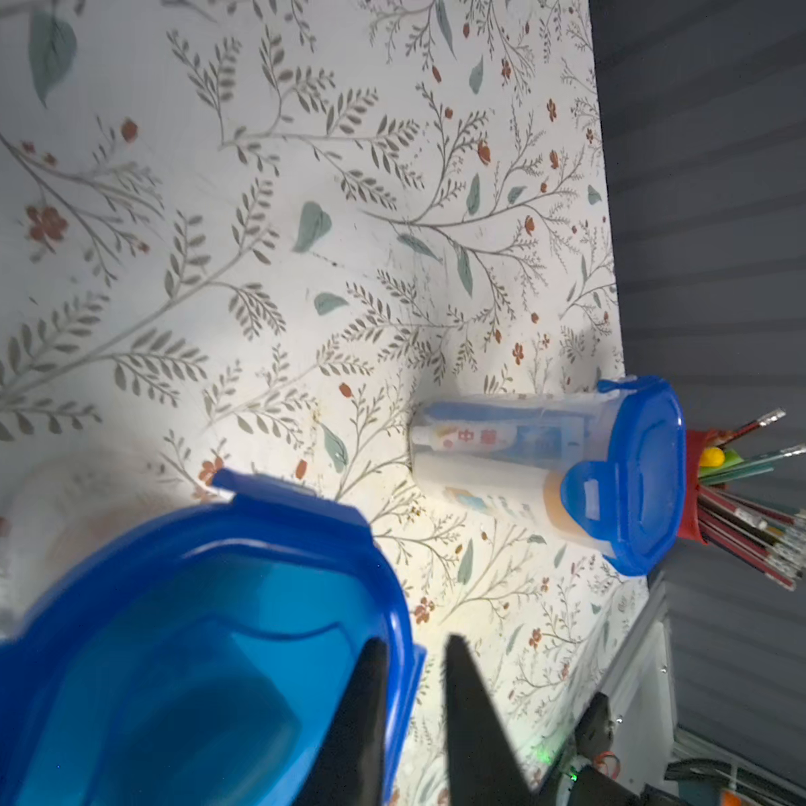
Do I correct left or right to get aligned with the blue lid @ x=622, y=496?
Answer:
right
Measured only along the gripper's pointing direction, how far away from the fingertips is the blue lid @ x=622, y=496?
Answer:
95 mm
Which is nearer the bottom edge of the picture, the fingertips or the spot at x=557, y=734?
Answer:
the spot at x=557, y=734
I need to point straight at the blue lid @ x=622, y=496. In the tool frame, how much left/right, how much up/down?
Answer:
right 93 mm, down 34 mm
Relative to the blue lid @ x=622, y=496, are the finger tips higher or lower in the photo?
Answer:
lower
